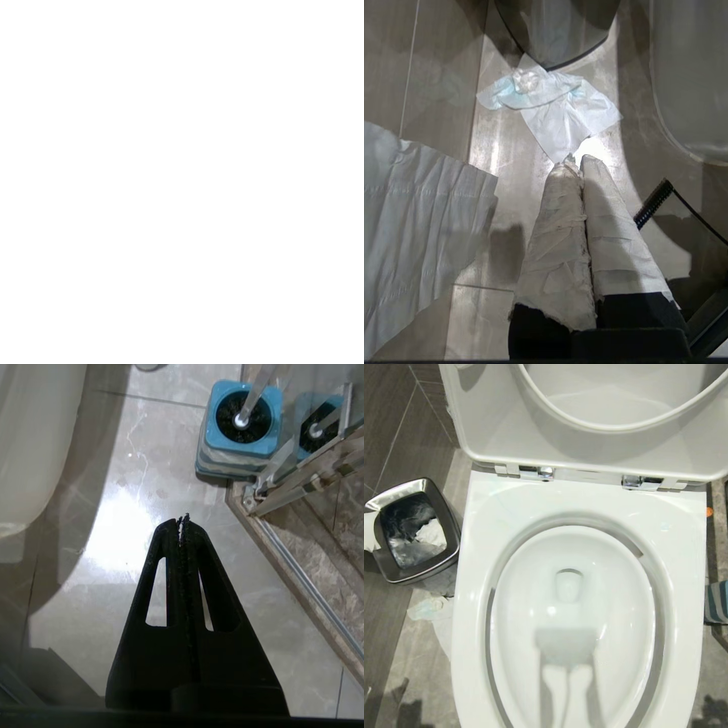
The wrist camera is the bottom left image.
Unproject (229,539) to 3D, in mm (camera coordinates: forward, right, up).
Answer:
(623, 85, 12)

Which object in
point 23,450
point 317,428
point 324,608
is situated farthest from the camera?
point 324,608

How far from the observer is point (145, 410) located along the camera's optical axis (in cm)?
63.0

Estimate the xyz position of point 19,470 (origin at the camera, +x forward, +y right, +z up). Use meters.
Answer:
(0.470, -0.249, 0.116)

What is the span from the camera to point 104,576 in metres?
0.602

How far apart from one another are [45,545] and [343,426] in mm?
510

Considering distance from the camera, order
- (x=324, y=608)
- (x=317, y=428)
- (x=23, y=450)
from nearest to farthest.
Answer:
(x=317, y=428) < (x=23, y=450) < (x=324, y=608)

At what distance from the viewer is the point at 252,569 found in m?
0.621

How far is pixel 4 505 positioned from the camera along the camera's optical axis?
47.7 cm

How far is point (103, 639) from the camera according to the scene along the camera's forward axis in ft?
1.954

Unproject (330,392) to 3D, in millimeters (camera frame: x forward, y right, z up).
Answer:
(343, 148, 154)

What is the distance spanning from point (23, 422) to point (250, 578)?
45.3cm

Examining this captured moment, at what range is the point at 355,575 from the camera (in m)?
0.609

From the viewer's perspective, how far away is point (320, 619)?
23.26 inches

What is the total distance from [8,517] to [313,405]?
470 mm

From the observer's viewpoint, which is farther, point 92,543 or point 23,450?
point 92,543

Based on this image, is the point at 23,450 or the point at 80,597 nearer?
the point at 23,450

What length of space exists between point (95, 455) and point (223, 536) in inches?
11.52

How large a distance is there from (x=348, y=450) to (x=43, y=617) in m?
0.548

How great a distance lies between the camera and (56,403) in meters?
0.515

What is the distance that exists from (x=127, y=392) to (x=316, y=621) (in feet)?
1.824

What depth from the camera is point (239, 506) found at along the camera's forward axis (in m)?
0.592

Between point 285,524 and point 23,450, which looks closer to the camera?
point 23,450
